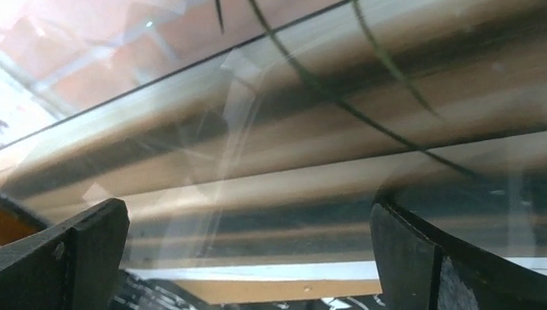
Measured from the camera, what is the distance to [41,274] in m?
0.09

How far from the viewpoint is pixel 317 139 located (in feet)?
0.42

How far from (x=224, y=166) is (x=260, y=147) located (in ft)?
0.07

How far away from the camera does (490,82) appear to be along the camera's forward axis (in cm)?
9.7

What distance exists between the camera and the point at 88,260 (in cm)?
11.7

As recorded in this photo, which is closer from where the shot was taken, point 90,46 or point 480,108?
point 480,108

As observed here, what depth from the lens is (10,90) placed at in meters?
0.15

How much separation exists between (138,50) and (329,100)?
54 mm

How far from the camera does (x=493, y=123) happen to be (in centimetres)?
10.6

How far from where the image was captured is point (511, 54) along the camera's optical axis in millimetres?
90

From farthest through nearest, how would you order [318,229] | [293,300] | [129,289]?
[129,289], [293,300], [318,229]

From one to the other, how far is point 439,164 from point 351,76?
0.127 feet

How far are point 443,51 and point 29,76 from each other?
12.8cm

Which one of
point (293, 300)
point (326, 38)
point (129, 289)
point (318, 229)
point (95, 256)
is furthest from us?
point (129, 289)

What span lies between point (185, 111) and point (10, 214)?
0.22 m

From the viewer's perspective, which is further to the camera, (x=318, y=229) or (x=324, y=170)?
(x=318, y=229)

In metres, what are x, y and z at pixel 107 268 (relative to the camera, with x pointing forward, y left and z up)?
(0.130, 0.049, -0.034)

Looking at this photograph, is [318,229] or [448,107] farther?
[318,229]

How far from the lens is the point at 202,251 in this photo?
231 millimetres

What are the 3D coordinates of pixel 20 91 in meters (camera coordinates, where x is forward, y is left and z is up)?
(0.154, 0.089, 0.022)

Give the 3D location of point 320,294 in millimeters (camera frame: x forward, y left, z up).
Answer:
(233, -25, -74)

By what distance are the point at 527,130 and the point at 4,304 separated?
11.7 centimetres

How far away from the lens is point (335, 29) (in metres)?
0.10
